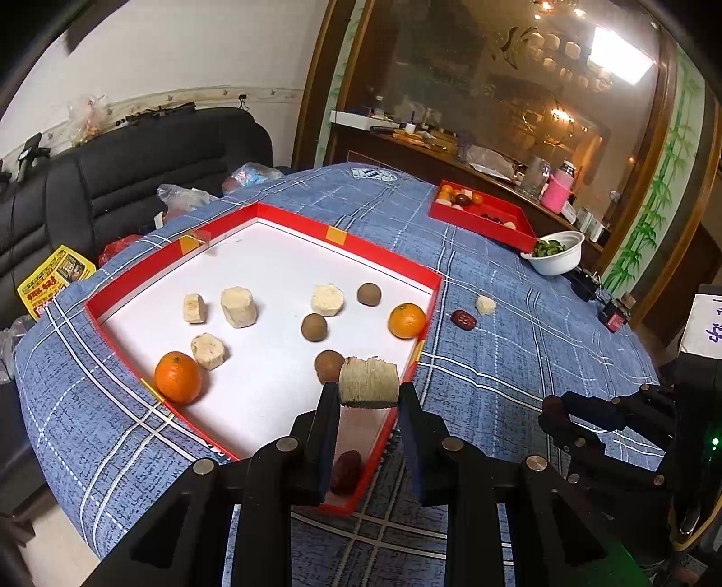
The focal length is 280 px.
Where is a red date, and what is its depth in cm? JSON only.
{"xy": [346, 469], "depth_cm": 14.8}
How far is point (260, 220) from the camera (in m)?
0.346
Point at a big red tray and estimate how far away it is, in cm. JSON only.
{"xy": [347, 239], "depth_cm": 32.3}
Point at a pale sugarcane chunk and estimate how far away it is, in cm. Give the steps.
Pixel: (368, 379)
Endpoints: (338, 383), (400, 383)
Span in the image = 400 - 338 = 62 px
Physical span: about 2.4 cm
Depth = focal length * physical span / span in the image = 280 * 2.4 / 62 = 10.8 cm
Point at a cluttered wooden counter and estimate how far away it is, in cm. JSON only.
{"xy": [451, 148], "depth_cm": 88.1}
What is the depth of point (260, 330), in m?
0.217
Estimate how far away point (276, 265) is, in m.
0.286
